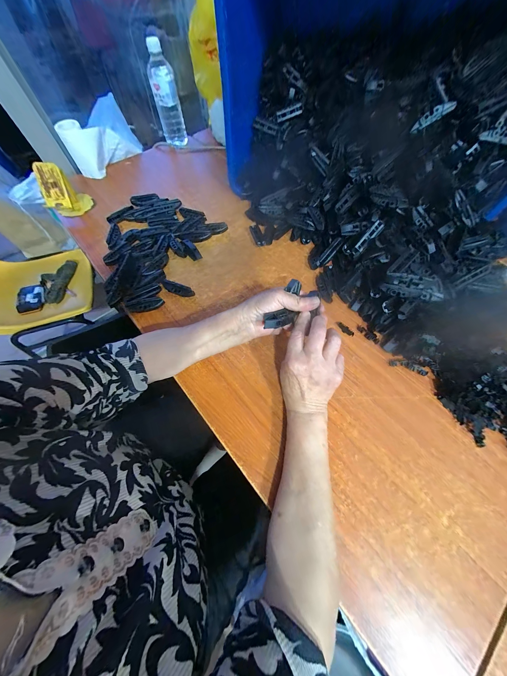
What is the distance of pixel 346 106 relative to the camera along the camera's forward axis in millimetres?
495

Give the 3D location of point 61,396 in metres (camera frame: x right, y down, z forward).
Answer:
(-0.201, 0.062, 0.229)

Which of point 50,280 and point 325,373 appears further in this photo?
point 50,280

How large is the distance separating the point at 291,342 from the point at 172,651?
0.296m

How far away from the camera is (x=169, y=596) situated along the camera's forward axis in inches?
7.76

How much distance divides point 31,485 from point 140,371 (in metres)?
0.166

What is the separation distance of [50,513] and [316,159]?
0.729 meters

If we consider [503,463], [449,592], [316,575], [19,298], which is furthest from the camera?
[19,298]

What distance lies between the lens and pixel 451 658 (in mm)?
239

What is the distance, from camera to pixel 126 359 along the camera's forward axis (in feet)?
1.067

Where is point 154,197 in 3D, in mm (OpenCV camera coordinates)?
(-258, -367, 572)

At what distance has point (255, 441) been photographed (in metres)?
0.334

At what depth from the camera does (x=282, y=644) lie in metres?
0.185

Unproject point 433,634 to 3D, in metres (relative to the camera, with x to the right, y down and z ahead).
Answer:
(0.202, 0.333, 0.246)

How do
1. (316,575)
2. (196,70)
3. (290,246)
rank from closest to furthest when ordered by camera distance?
(316,575) → (290,246) → (196,70)

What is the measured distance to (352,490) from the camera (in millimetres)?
307

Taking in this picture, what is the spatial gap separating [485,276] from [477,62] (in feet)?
1.288

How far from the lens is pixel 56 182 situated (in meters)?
0.525

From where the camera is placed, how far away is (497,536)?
285 millimetres

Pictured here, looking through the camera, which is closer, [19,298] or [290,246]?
[290,246]

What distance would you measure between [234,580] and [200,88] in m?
1.290

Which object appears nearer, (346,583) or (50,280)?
(346,583)

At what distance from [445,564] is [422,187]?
587 millimetres
